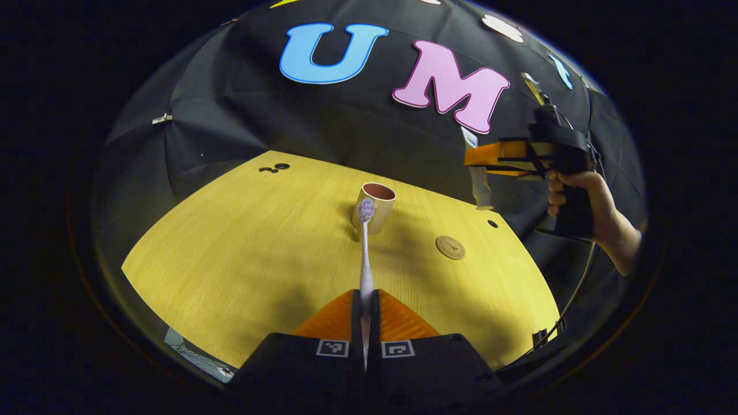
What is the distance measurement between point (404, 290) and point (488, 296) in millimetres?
214

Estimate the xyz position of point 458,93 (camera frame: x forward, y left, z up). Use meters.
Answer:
(0.404, -0.278, 0.415)

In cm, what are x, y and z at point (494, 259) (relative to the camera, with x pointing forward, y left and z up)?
(42.4, -36.6, -15.6)

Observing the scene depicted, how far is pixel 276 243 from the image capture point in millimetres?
295

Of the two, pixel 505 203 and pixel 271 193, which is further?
pixel 505 203

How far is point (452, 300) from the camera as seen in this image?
0.28 m

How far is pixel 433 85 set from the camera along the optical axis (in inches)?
15.86

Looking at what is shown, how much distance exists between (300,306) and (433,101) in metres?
0.65

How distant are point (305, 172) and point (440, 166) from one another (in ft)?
1.55

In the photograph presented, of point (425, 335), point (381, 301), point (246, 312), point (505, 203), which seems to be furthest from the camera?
point (505, 203)

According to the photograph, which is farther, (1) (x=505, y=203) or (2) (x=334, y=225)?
(1) (x=505, y=203)

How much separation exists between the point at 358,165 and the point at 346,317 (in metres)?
0.63

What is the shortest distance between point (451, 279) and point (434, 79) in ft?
1.99

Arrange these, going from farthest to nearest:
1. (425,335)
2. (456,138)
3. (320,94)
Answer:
1. (456,138)
2. (320,94)
3. (425,335)

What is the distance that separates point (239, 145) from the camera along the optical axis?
21.61 inches

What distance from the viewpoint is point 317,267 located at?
11.08 inches

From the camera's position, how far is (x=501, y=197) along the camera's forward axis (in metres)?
0.67

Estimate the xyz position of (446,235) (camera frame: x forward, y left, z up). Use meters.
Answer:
(0.470, -0.216, -0.073)

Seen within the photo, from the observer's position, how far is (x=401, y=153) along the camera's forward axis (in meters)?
0.61

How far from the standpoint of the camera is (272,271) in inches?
9.61

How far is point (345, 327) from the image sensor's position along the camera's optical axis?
0.09m

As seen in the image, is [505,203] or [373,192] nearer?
[373,192]

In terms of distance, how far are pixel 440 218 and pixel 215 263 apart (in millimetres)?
581
